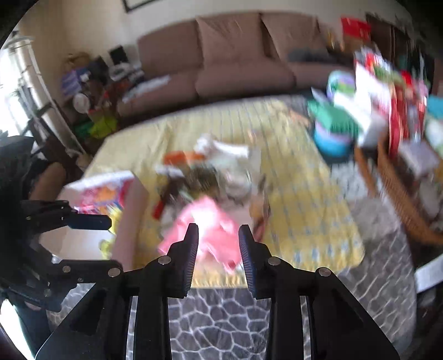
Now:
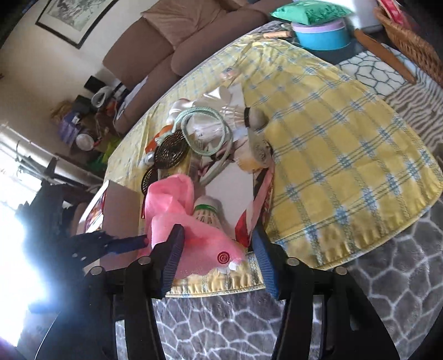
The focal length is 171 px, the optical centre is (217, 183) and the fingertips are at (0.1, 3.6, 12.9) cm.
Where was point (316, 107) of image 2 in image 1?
[304, 194]
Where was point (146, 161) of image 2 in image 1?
[171, 173]
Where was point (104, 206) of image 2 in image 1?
[125, 198]
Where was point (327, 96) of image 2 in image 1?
[313, 189]
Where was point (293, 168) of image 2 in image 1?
[278, 224]
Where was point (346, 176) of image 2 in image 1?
[306, 239]
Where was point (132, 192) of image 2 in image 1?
[146, 191]
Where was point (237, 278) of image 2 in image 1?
[230, 278]
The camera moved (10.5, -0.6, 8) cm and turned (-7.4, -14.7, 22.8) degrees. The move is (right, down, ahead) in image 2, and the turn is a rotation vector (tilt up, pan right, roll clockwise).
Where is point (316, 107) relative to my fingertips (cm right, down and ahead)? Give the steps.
Match in image 1: (304, 194)
Lens distortion: too large to triangulate
Estimated depth ≈ 15.7 cm
Right of the camera ≈ 11.3 cm
Down from the camera ≈ -8.8 cm
Offset = (right, down, depth) - fingertips = (11.3, -8.8, 15.7) - (0.1, 3.6, 12.9) = (11.2, -12.4, 2.8) cm
Is that point where the fingertips would close? no
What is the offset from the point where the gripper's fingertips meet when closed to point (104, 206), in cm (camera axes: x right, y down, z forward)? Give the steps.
Match in image 1: (125, 198)
Lens distortion: too large to triangulate
Estimated depth ≈ 22.9 cm
Right of the camera ≈ -18.1 cm
Down from the camera ≈ 3.6 cm
Offset = (right, down, depth) - fingertips = (-18.1, 3.6, 22.9) - (0.1, 3.6, 12.9) = (-18.2, 0.0, 10.0) cm
Is that point where the fingertips would close? no
